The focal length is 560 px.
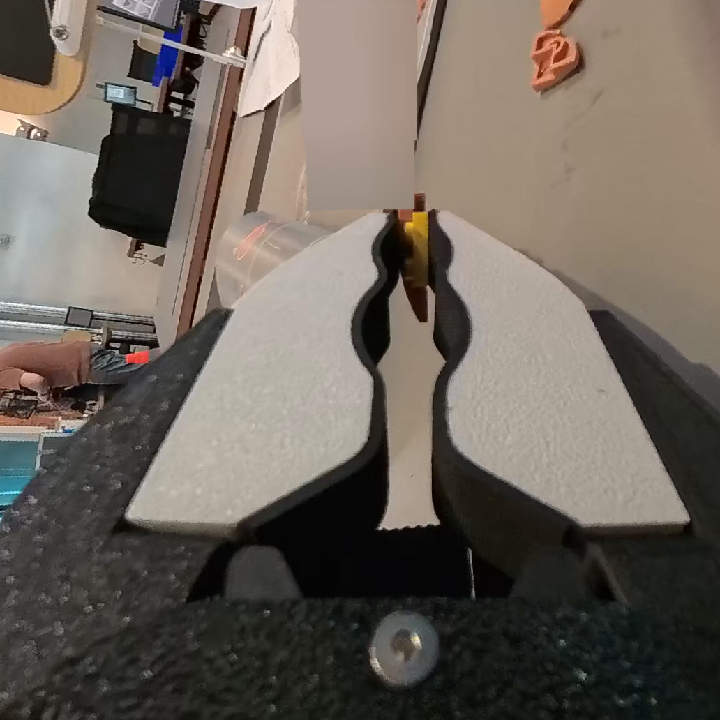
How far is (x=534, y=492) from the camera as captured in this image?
68 mm

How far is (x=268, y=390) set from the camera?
3.25 inches

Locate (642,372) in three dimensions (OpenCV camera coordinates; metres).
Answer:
(0.042, 0.001, 0.081)

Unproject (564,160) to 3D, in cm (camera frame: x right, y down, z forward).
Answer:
(5.4, -5.3, 13.6)

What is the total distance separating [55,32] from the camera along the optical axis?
0.454m

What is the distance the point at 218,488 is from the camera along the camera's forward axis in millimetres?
72

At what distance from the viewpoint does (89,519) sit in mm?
70

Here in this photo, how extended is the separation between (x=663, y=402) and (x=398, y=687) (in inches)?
1.97

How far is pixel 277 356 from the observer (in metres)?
0.087

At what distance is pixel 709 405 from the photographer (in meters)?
0.100

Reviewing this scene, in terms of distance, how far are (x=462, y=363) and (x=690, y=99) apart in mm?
79

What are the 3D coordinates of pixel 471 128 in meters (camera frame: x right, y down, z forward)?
(0.038, -0.079, 0.176)

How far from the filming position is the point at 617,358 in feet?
0.272

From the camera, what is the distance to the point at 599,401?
0.253ft
